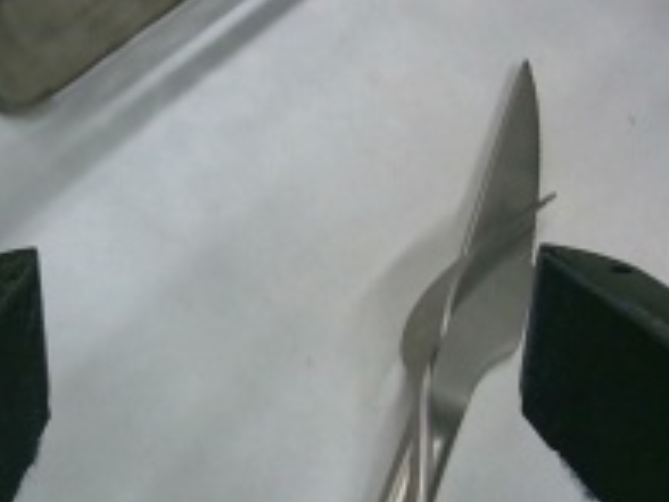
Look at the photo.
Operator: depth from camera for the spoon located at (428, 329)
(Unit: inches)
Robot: Around 7.7 inches.
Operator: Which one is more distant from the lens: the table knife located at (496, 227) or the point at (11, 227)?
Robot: That's the table knife located at (496, 227).
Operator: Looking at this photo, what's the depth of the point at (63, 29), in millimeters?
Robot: Around 175 millimeters.
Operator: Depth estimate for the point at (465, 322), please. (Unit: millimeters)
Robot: 196 millimeters or so.
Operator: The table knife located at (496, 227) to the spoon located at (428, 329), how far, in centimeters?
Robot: Best guess: 3.7 centimeters.
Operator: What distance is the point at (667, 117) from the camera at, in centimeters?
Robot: The point at (667, 117) sits about 25.4 centimeters away.
